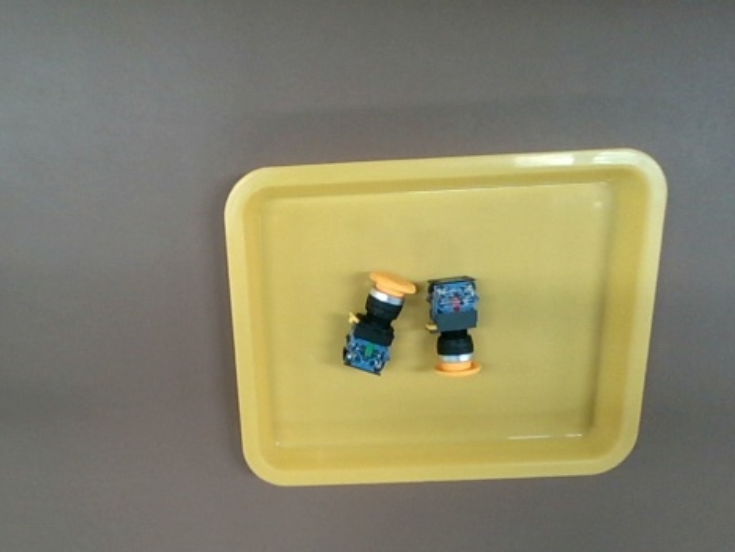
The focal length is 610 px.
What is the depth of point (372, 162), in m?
0.453
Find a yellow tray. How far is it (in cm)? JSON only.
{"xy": [279, 305], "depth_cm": 51.1}
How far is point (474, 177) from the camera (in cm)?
46.1
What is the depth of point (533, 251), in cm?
49.1
